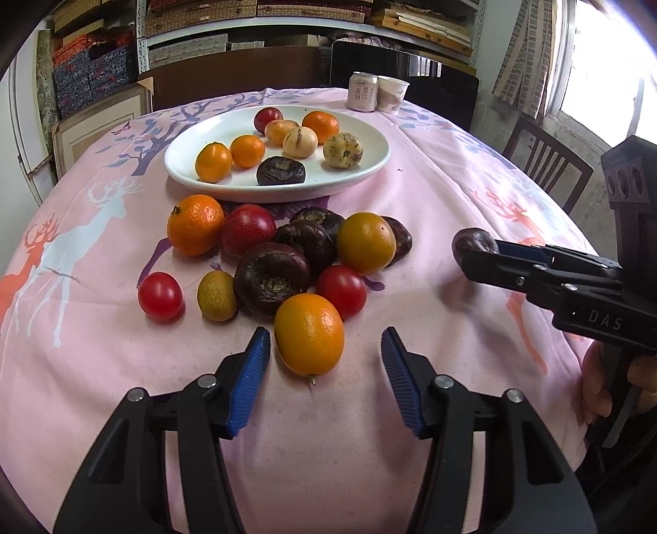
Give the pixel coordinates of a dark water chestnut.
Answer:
(474, 245)

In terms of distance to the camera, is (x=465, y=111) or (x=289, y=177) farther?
(x=465, y=111)

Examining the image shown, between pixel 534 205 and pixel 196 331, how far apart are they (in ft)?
1.493

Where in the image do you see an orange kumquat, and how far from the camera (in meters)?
(309,334), 0.108 meters

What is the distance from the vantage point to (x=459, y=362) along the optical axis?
129 mm

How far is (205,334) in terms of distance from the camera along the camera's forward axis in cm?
13.3

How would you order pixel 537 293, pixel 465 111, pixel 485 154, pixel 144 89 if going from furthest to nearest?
pixel 465 111 → pixel 144 89 → pixel 485 154 → pixel 537 293

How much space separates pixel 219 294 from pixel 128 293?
0.282 ft

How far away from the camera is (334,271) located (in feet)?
0.453

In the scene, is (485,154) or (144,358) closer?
(144,358)

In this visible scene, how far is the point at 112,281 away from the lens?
0.145 meters

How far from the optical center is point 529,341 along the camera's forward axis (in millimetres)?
136

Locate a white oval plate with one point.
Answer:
(370, 164)

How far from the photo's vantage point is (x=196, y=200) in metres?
0.155

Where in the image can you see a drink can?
(362, 91)

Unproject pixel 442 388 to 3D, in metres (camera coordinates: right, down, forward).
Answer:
(0.038, 0.038, 0.069)

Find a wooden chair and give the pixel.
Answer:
[546, 164]

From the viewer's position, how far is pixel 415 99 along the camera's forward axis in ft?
3.580

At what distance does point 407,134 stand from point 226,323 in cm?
42.3

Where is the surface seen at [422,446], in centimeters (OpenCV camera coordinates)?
(4.9, 8.9, 9.8)

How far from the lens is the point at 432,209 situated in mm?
237

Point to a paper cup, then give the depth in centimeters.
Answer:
[392, 93], 44.0 centimeters

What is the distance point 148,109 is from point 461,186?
127.2cm
